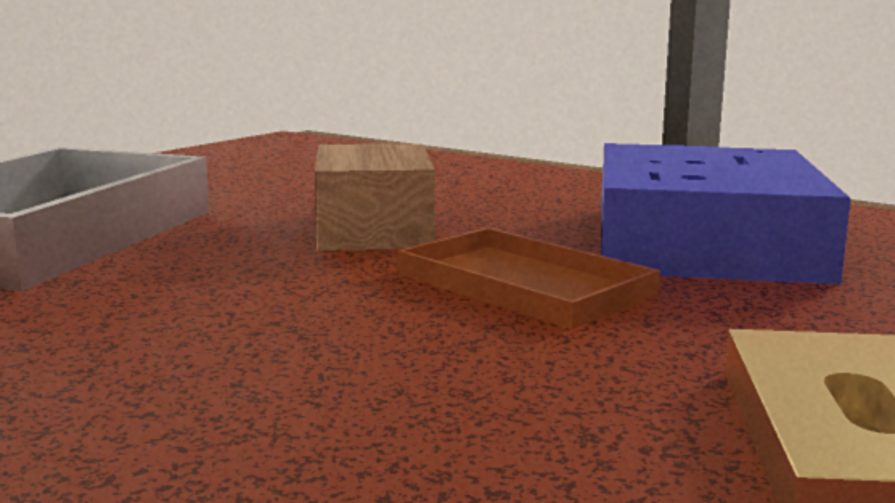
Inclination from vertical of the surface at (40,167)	0°
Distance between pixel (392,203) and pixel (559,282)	12.8 centimeters
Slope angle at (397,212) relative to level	90°
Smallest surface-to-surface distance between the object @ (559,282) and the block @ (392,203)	2.6 centimeters
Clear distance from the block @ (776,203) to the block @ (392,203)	10.6 centimeters
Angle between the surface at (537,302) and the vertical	1°
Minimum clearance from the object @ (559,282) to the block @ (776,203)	1.0 centimeters
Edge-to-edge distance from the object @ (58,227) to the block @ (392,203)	8.0 centimeters
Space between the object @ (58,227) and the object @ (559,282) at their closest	18.1 centimeters
